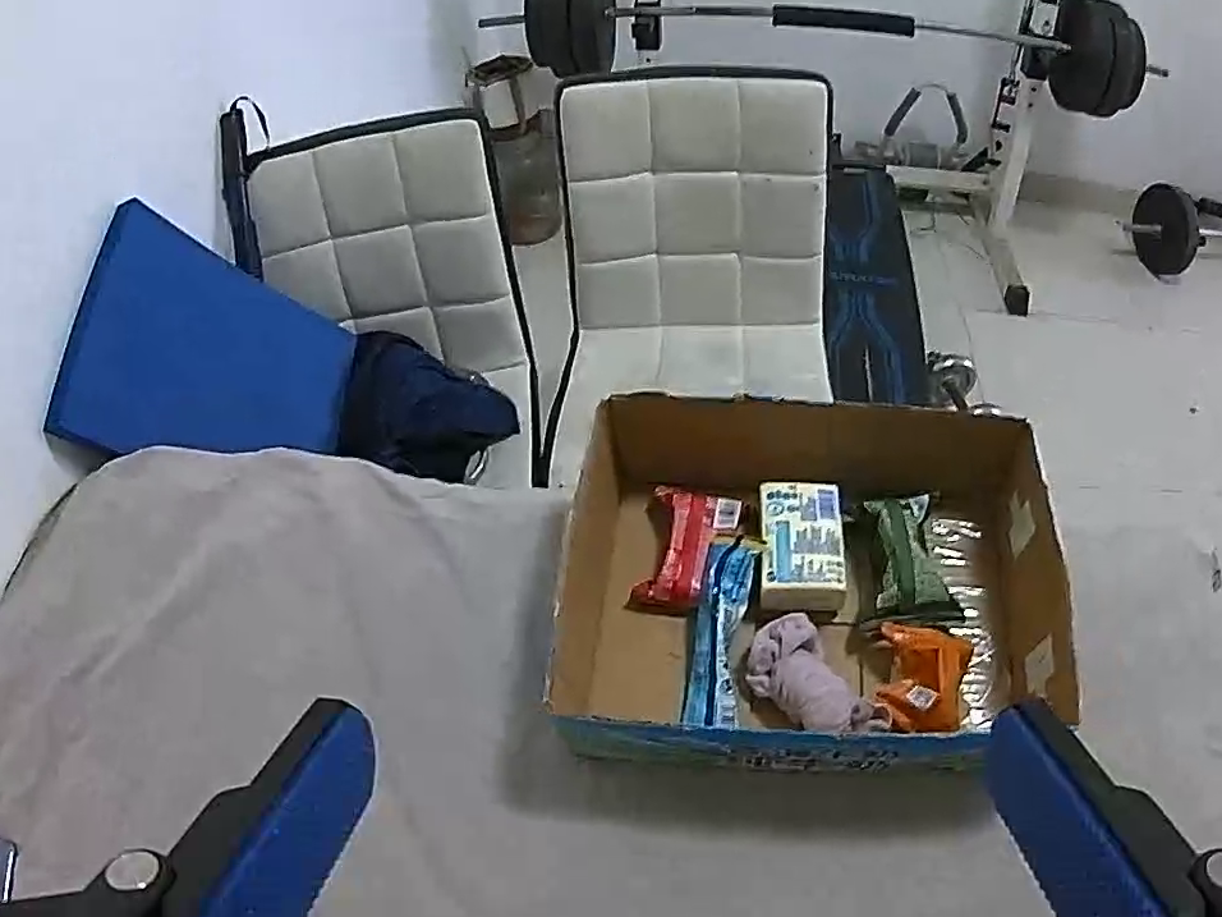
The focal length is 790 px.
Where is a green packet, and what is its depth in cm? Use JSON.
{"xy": [901, 559], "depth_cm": 52.7}
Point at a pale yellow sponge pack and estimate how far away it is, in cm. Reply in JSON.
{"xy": [800, 545], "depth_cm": 54.7}
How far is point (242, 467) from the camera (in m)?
0.65
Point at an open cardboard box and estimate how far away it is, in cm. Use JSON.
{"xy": [1033, 555], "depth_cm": 50.0}
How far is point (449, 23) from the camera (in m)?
1.54
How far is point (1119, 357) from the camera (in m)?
1.74
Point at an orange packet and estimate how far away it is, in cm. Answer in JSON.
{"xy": [918, 677], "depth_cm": 49.6}
